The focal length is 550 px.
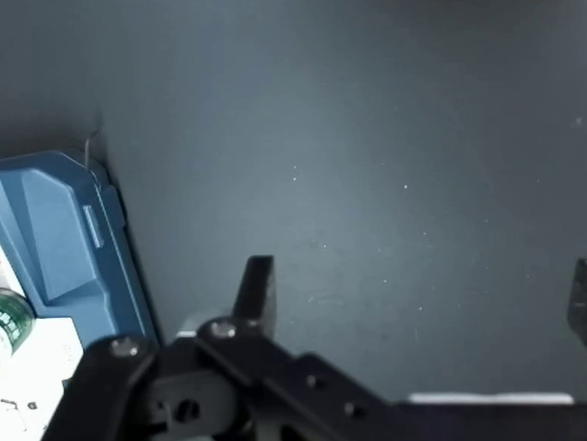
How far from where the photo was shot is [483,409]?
93mm

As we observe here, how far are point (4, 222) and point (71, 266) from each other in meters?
0.071

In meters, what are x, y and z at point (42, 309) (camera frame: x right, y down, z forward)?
(-0.245, 0.087, 0.556)

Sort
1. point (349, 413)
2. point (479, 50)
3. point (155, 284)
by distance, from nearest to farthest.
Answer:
1. point (349, 413)
2. point (479, 50)
3. point (155, 284)

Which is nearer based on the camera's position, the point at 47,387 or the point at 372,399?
the point at 372,399

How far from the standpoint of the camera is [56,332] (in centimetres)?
56.6

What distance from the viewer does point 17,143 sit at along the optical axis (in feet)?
1.943

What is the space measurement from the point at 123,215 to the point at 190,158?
9.9 centimetres

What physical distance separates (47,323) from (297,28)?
38.2 centimetres

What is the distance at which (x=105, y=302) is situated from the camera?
55.4 cm

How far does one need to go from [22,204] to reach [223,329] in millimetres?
470

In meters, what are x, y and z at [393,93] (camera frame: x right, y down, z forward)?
(0.104, -0.130, 0.562)

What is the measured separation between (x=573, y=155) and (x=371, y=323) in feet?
0.959

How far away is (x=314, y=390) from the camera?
8.9 centimetres

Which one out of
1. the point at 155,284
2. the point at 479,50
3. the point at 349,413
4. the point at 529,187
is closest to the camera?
the point at 349,413

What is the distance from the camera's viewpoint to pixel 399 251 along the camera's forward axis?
620 millimetres

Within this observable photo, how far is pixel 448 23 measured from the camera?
0.538 metres

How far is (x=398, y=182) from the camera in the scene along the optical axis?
593mm

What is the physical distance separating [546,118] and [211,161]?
35.6 cm

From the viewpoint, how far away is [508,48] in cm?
54.3

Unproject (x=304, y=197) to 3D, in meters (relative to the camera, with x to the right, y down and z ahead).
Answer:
(0.012, -0.026, 0.602)

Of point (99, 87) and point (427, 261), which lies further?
point (427, 261)

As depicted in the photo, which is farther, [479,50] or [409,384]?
[409,384]
